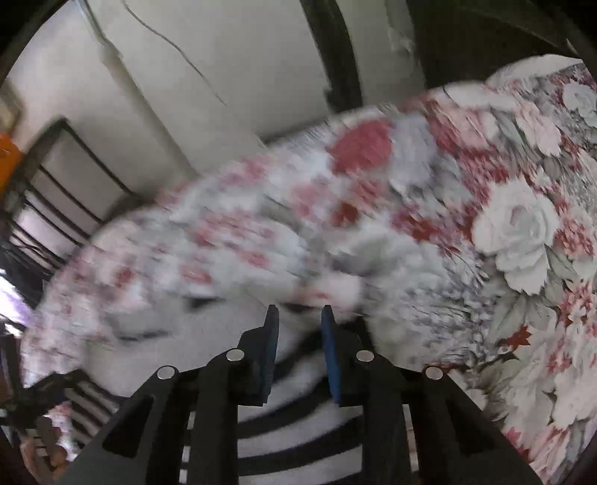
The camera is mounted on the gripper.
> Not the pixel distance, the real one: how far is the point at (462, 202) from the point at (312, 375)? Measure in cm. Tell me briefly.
Somewhere around 16.6 centimetres.
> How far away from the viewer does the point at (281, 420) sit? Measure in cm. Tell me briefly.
11.3 centimetres or so.
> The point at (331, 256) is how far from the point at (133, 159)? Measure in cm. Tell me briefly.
Just about 72.5 centimetres.
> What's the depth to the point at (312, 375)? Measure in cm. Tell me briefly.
Roughly 12.3 centimetres.
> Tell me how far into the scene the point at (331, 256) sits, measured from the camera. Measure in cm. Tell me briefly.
16.1 centimetres, roughly.
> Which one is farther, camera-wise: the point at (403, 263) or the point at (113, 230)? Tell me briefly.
The point at (113, 230), it's more distant.
